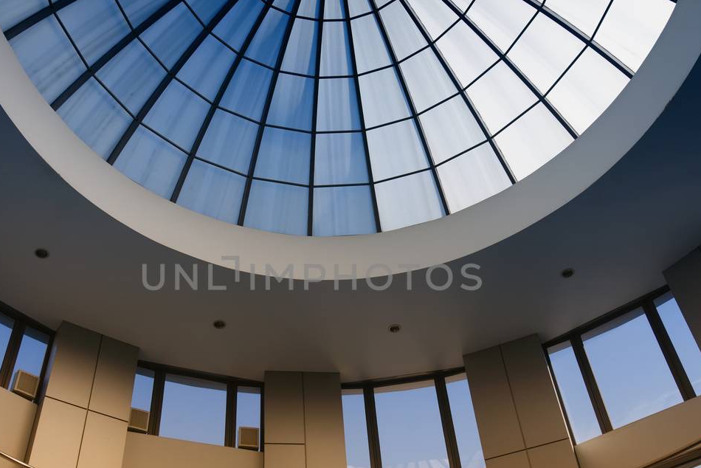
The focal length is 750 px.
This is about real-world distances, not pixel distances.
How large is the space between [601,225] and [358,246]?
4600 millimetres

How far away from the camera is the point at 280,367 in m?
16.9

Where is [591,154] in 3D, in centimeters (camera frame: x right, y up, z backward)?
(419, 137, -1349)

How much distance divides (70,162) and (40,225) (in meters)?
1.34

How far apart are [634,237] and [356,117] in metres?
5.89

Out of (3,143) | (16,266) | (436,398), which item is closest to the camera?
(3,143)

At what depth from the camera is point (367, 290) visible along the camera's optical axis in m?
15.0

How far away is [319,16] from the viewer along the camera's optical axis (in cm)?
1491

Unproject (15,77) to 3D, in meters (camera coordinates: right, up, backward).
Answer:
(-5.30, 2.47, -11.75)

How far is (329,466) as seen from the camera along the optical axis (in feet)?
51.4

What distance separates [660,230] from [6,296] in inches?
500

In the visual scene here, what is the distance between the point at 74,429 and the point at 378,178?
25.7 feet

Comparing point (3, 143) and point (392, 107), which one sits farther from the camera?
point (392, 107)

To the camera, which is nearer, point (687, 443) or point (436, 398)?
point (687, 443)

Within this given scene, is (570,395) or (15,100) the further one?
(570,395)

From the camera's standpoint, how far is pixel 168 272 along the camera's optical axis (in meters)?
14.2

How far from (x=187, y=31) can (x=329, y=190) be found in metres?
4.24

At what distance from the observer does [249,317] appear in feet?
50.4

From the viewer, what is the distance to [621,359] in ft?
51.6

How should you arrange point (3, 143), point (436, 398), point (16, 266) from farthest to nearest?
point (436, 398) > point (16, 266) > point (3, 143)

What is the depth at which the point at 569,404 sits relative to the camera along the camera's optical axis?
15.8m

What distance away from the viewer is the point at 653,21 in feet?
42.1

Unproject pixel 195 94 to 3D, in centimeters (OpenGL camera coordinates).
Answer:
(-305, 273, -1482)
